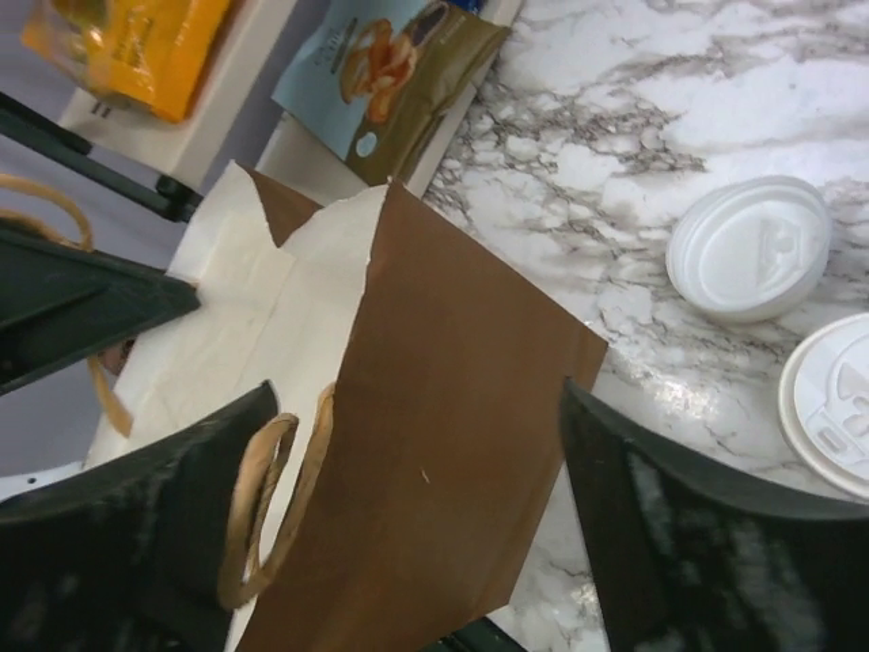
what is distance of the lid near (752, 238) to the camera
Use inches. The camera depth at the lid near (752, 238) is 13.4 in.
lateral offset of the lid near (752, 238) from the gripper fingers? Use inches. The left/right gap between the gripper fingers and the lid near (752, 238) measures 8.2 in to the right.
